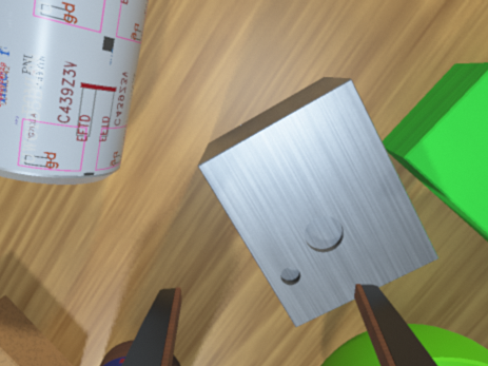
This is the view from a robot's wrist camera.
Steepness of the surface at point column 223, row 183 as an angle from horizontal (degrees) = 0
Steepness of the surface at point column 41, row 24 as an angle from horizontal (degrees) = 13
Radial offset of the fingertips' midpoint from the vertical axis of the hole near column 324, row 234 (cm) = 3
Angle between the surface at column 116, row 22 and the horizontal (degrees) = 58
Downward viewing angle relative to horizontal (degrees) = 75
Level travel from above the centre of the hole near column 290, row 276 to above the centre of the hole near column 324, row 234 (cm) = 2
